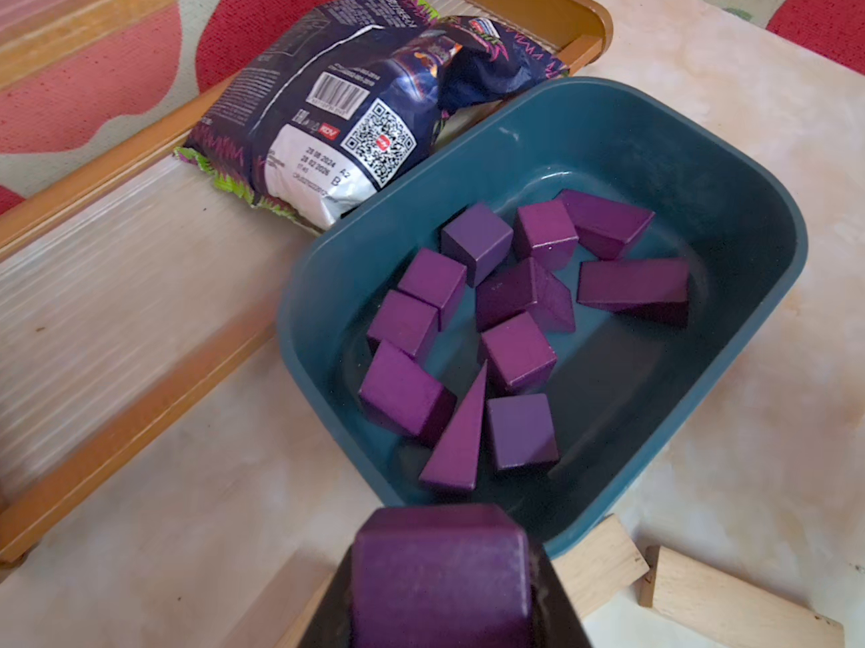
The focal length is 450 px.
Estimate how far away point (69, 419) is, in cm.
24.5
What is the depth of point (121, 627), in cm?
20.3
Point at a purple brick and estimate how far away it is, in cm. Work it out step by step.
Pixel: (441, 594)
Edges: (351, 609), (531, 609)
Size in pixels = 531 - 351 = 180 px
Real size ≈ 2.8 cm
Distance from the camera = focal length × real size / size in pixels = 450 × 2.8 / 180 = 7.0 cm
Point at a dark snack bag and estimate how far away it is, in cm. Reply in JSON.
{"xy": [326, 119], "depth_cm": 24.2}
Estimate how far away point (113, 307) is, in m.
0.277
